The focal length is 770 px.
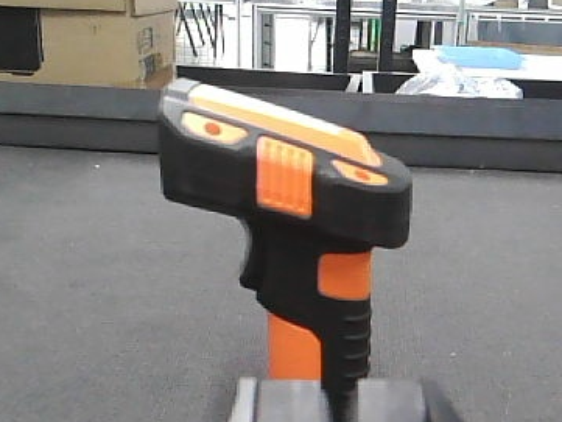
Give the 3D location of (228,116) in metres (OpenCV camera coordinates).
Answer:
(-0.020, -0.036, 0.292)

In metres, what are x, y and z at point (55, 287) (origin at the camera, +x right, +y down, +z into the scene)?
(-0.168, 0.057, 0.588)

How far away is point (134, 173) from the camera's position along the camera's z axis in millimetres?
882

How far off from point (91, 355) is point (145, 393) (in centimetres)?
6.1

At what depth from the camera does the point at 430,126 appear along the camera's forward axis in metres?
0.93

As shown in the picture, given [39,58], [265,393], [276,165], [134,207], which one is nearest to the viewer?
[265,393]

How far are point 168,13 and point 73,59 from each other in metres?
0.22

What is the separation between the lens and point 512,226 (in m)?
0.73

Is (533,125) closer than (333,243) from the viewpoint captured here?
No

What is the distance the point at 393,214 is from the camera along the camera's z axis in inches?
11.24

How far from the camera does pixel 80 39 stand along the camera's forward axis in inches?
38.84

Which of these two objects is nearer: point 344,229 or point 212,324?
point 344,229

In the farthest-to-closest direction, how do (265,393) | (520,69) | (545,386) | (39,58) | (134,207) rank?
(520,69), (39,58), (134,207), (545,386), (265,393)

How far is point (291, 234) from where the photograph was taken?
11.88 inches

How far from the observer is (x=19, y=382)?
45.9 cm

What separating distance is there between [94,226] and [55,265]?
9.3 cm

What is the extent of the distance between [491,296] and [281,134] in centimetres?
34.1

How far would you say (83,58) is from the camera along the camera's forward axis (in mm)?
994

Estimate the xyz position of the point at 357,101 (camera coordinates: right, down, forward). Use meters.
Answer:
(0.094, -0.134, 0.937)

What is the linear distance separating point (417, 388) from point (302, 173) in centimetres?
17.6

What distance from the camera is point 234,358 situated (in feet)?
1.59

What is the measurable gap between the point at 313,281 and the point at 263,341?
0.20m

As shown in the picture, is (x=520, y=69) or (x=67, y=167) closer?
(x=67, y=167)
